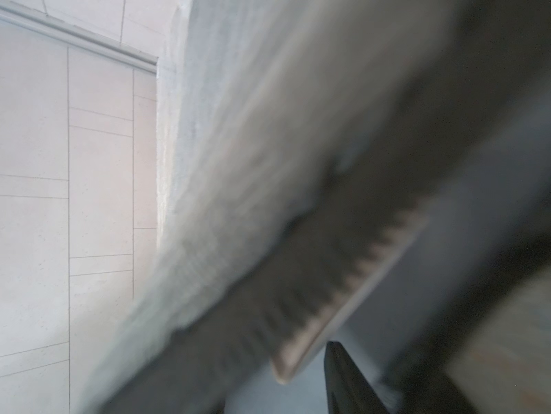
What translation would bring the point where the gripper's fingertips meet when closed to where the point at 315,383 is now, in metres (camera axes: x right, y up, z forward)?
(0.022, -0.047, 0.044)

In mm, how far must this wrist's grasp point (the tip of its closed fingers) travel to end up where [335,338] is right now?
47

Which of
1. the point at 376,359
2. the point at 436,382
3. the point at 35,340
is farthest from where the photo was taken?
the point at 35,340

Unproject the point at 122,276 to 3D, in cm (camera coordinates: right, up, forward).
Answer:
(-37.1, -15.8, 56.9)

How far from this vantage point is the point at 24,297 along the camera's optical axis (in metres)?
0.466

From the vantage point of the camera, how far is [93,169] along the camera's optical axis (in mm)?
556

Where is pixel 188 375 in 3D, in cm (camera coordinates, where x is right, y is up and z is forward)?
(-3.9, -7.1, 10.4)

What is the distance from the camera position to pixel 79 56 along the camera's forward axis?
0.549 metres

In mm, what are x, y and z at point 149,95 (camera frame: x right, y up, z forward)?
(-336, 278, 634)

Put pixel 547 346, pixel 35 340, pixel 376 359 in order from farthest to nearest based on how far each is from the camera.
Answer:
pixel 35 340 > pixel 376 359 > pixel 547 346

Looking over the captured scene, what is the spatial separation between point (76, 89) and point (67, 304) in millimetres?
447

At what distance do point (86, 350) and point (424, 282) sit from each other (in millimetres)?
689

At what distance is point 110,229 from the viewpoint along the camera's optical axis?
0.565 meters

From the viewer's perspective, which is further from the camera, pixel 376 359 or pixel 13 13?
pixel 13 13

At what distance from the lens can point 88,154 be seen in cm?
55.2

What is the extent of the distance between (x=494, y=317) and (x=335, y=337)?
0.238 feet

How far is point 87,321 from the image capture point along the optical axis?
0.520m

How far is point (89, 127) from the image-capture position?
1.826 ft

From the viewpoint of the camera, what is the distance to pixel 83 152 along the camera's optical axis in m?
0.547

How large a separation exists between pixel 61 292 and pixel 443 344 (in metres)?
0.675

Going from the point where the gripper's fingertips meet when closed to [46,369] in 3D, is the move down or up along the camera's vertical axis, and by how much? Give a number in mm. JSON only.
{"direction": "down", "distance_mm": 255}

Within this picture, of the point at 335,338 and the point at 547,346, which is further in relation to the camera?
the point at 335,338

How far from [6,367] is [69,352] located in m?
0.088

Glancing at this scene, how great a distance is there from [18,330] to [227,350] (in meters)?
0.610

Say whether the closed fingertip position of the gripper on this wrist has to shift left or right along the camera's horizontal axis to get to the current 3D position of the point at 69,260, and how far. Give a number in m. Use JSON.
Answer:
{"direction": "left", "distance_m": 0.454}

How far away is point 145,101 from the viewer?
628 mm

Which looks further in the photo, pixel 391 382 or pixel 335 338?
pixel 335 338
